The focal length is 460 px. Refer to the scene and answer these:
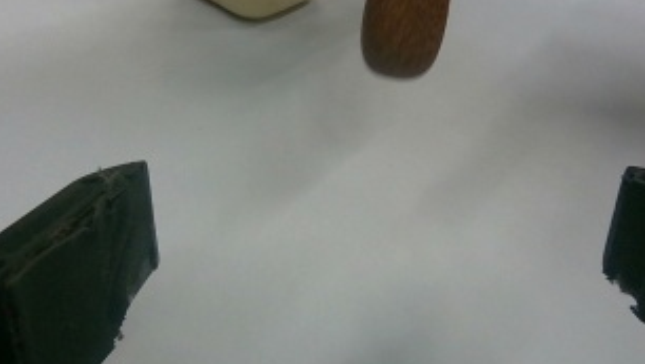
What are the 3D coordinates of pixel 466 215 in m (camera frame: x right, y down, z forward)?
(0.070, 0.016, 0.220)

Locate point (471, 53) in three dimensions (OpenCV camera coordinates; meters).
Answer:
(0.107, -0.093, 0.322)

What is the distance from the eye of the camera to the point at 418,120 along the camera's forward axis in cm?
26.2

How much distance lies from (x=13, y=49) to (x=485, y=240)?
0.882ft

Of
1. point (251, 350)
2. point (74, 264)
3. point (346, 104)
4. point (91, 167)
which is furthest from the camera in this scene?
point (346, 104)

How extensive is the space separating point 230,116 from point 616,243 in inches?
7.66

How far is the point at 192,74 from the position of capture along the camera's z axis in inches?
10.23

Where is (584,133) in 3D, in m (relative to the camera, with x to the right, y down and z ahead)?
(0.164, -0.030, 0.278)

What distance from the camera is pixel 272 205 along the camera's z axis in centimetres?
20.7

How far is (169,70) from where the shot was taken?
25.9 cm

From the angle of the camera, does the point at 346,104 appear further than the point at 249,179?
Yes

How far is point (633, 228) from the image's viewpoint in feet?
0.259

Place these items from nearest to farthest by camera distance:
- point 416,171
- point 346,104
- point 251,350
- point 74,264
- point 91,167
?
point 74,264
point 251,350
point 91,167
point 416,171
point 346,104

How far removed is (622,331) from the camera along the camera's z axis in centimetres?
19.0

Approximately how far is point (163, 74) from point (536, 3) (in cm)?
33.3

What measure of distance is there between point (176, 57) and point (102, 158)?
8.6 centimetres

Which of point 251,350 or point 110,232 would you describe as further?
point 251,350

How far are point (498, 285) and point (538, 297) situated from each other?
18 millimetres

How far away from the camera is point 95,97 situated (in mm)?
236

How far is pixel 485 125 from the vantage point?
269mm

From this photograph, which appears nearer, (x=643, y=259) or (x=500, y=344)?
(x=643, y=259)

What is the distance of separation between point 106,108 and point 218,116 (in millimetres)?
55

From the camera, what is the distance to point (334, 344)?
0.556 ft
